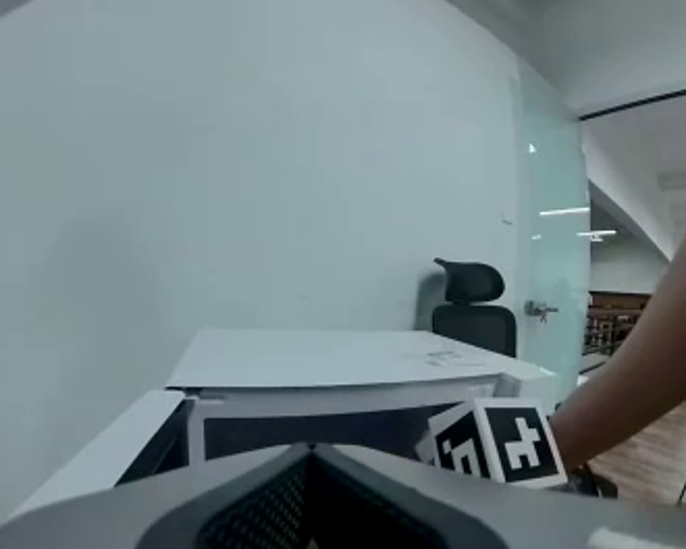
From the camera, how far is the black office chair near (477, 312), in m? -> Approx. 1.10 meters.
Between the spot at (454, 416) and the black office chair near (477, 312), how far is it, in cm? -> Approx. 98 centimeters.
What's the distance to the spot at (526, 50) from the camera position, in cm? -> Approx. 199 centimeters.
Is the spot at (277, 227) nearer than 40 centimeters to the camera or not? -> No.
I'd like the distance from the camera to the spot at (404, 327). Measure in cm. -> Approx. 113 centimeters.
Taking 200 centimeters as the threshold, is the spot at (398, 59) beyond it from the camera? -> No.
